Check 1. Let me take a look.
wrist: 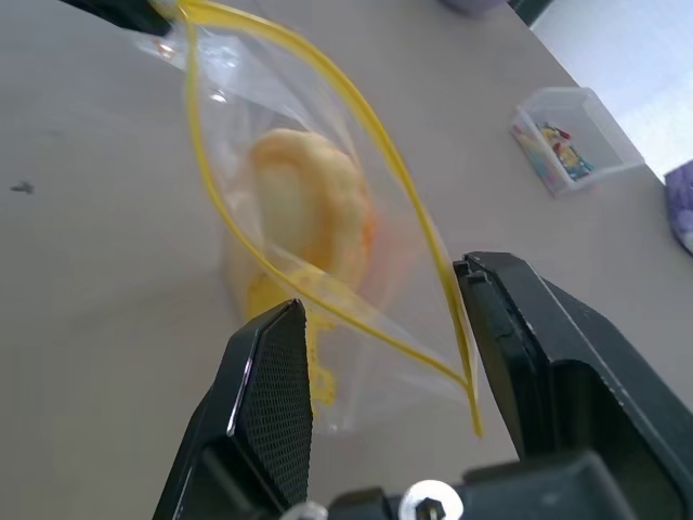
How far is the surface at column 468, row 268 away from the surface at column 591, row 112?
47.8cm.
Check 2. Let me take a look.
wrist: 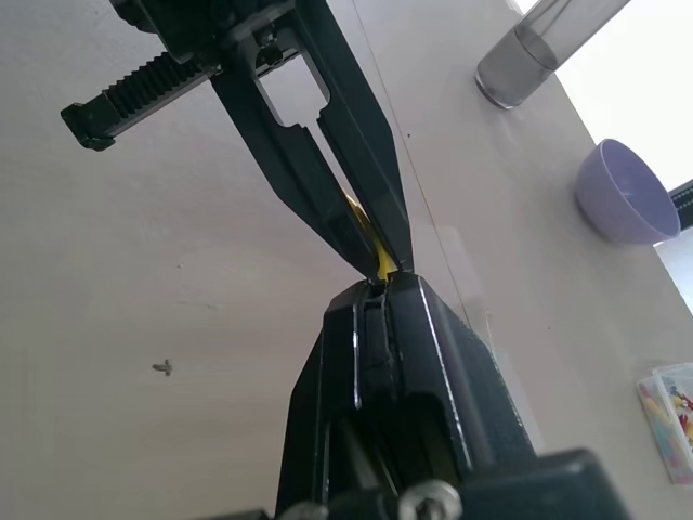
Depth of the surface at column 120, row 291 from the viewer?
17.1cm.
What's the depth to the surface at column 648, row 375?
41.9cm.
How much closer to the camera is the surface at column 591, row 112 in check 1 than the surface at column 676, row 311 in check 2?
7.3cm.
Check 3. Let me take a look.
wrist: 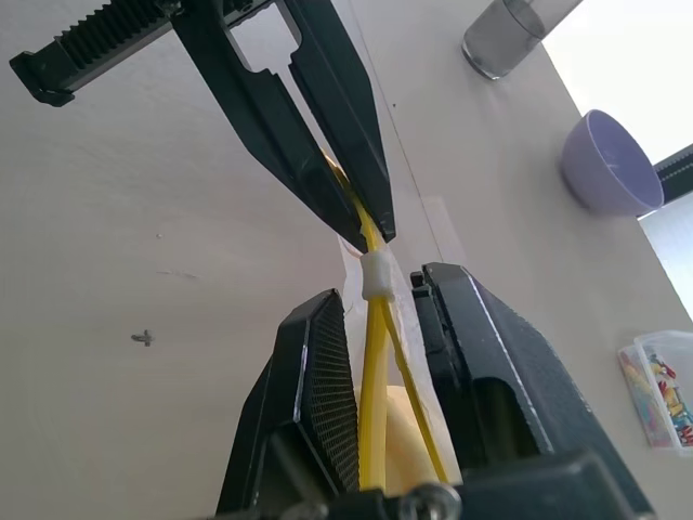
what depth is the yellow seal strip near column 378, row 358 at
9.3cm.
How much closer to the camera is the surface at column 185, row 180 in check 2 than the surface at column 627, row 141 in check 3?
31.6cm.
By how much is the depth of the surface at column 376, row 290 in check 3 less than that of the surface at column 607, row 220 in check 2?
38.5cm.
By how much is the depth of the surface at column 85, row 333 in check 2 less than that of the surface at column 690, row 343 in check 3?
25.3cm.
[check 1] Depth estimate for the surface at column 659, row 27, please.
66.8cm.
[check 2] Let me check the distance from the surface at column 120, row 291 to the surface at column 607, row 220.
50.3cm.
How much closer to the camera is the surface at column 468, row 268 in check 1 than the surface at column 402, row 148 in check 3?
23.5cm.
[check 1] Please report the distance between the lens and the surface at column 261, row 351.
7.6cm.
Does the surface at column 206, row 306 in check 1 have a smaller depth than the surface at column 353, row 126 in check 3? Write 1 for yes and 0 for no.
0
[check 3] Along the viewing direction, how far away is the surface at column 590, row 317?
39.8cm.
